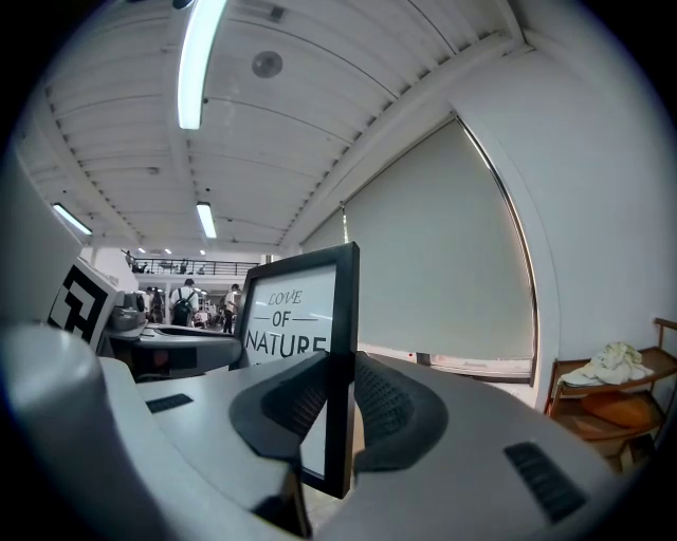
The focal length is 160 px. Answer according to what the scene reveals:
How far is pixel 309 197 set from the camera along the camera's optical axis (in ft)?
10.25

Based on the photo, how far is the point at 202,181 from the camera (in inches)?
82.23

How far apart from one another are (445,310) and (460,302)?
0.16 meters

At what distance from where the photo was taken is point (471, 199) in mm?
1128

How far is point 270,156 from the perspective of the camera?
202.2cm

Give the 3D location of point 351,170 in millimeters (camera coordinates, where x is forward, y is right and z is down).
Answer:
(2181, 166, -1522)

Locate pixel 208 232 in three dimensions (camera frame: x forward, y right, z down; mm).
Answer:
(3012, -3018, -879)

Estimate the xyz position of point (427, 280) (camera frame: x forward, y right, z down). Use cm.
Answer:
(150.9, 88.6, 9.5)

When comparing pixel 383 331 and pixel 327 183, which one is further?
pixel 327 183

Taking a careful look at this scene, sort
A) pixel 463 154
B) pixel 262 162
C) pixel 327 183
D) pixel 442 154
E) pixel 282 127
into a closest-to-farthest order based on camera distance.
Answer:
pixel 463 154
pixel 442 154
pixel 282 127
pixel 262 162
pixel 327 183

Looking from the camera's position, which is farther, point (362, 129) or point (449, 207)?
point (362, 129)

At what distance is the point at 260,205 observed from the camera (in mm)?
3144

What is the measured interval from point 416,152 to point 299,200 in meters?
2.41

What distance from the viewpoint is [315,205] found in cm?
300.9

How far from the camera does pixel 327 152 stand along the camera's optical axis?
2.12 m

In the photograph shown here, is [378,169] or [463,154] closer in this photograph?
[463,154]

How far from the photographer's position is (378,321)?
2041 millimetres

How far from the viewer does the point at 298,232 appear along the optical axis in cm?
402.5

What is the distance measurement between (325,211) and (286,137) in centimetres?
155.5

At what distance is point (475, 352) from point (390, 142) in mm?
2470

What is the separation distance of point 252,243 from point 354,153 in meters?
4.24

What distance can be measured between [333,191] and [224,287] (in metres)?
6.47

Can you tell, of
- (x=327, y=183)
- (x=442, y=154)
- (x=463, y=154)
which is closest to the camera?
(x=463, y=154)
